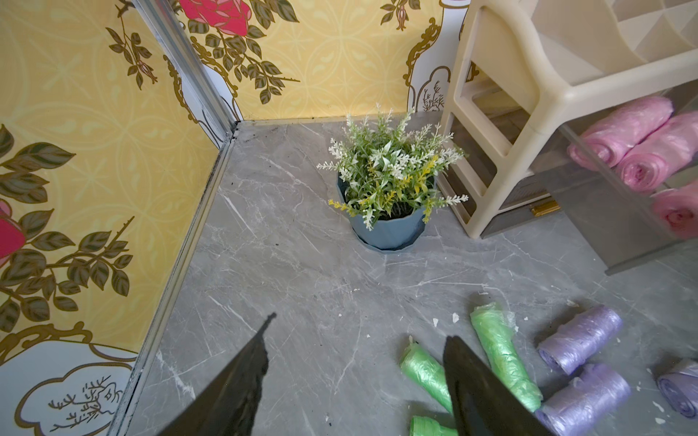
Q1. Judge whether point (69, 138) lies more than 130 mm away from the camera. Reply YES or NO.
A1. YES

Q2. Tell me the distance from the viewpoint to point (573, 342). Roughly is fine.
A2. 295 mm

Q3. How far does the camera sit from point (334, 372)? Roughly is fine.
A3. 331 mm

